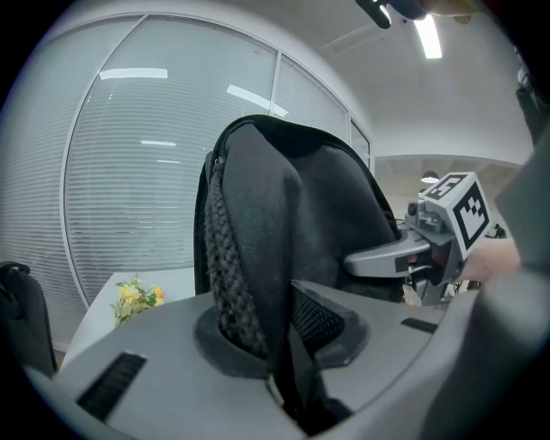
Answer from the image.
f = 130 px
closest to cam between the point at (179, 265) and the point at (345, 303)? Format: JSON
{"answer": "point at (345, 303)"}
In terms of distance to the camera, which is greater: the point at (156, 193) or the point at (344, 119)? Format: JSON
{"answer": "point at (344, 119)"}
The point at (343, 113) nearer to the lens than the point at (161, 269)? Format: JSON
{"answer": false}
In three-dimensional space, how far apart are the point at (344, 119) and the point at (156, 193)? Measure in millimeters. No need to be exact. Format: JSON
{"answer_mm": 1876}
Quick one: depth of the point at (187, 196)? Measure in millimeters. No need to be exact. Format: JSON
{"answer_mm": 525}
